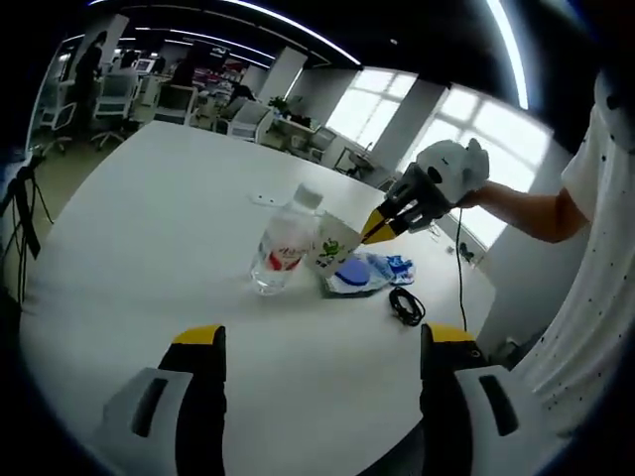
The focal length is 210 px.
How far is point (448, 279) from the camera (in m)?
0.791
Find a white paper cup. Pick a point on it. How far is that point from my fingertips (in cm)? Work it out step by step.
Where the fingertips would meet: at (318, 316), depth ≈ 12.4 cm
White paper cup: at (335, 240), depth ≈ 27.9 cm
Forward = object depth - fingertip depth = 27.9 - 12.4 = 15.5 cm
Right of the fingertips ≈ 2.0 cm
Down from the fingertips ≈ -4.4 cm
Total distance = sqrt(forward^2 + right^2 + down^2) = sqrt(15.5^2 + 2.0^2 + (-4.4)^2) = 16.2 cm
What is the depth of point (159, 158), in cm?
42.8
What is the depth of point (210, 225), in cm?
35.6
